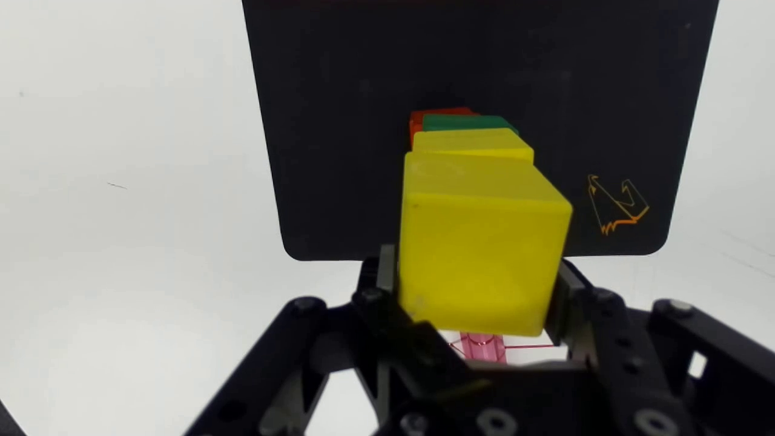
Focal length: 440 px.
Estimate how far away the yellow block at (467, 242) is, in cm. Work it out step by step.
Physical span ≈ 5.1 cm
Endpoints: (400, 238), (562, 249)
Apparent span = √((562 - 400)² + (249 - 238)²) = 162 px
Distance from the camera = focal length · physical span / apparent span = 440 · 5.1 / 162 = 13.9 cm
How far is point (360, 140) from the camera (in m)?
0.402
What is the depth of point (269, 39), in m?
0.373
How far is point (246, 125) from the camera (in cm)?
40.8
